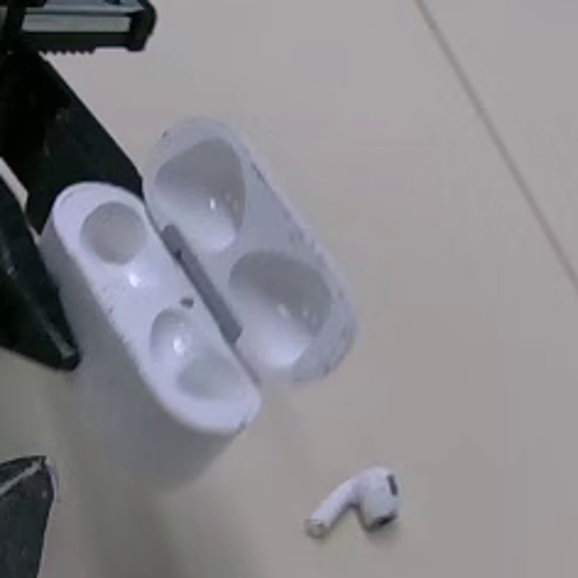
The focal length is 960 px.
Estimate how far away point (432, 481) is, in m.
0.312
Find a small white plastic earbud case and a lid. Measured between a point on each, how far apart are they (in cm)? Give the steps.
Small white plastic earbud case: pixel (204, 297), depth ≈ 16.1 cm
Lid: pixel (268, 282), depth ≈ 16.2 cm
Difference in the image plane ≈ 1.1 cm
Depth difference = 16.2 − 16.1 = 0.1 cm
Distance = √(difference in the image plane² + depth difference²) = √(1.1² + 0.1²) = 1.1 cm
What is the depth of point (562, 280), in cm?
40.4
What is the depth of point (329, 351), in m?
0.157
